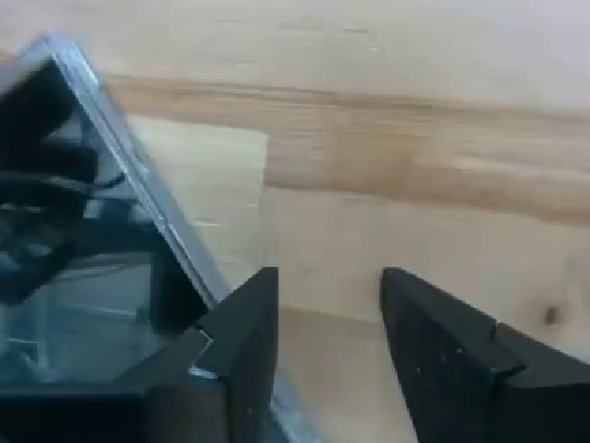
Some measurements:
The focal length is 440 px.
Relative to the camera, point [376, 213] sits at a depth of 4.2 inches.
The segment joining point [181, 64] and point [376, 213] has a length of 2.4 inches.
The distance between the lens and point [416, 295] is 3.4 inches.
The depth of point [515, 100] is 3.9 inches.
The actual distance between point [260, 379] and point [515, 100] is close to 3.2 inches.
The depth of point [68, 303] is 4.9 inches.
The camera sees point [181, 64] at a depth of 4.4 inches.
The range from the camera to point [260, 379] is 3.1 inches.
